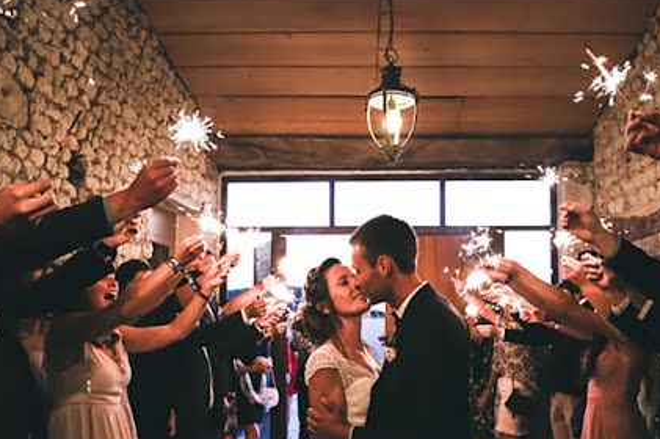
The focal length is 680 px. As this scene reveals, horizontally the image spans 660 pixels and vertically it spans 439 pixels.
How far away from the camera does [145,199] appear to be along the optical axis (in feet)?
6.75

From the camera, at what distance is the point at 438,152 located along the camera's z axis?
8546 millimetres

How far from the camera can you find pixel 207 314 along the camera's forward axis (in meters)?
4.98

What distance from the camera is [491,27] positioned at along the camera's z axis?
6.62 metres

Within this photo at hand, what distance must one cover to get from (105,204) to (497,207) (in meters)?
7.46

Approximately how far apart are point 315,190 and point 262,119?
1223 mm

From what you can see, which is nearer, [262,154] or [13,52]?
[13,52]

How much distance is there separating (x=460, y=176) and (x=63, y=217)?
7.47 metres

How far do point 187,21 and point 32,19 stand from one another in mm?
2343

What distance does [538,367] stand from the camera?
561 centimetres

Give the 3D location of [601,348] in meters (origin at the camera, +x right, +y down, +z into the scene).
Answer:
(1.54, 0.74, 3.77)

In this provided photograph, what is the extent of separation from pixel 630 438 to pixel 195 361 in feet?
8.84

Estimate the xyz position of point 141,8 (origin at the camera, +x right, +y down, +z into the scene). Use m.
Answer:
(-1.70, -1.87, 6.48)

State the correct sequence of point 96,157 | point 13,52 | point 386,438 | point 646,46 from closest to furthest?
point 386,438, point 13,52, point 96,157, point 646,46

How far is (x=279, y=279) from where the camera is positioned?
17.7ft

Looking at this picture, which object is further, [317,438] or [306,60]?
[306,60]

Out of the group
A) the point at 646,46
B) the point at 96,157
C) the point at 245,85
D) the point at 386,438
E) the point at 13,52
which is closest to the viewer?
the point at 386,438

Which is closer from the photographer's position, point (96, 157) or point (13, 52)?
point (13, 52)

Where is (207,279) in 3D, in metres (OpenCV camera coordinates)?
(-0.64, 0.33, 3.58)

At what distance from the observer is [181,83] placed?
7.51 meters

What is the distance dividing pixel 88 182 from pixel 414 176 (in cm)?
474

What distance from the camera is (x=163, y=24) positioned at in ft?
22.0

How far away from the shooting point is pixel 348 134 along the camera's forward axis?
8526 millimetres
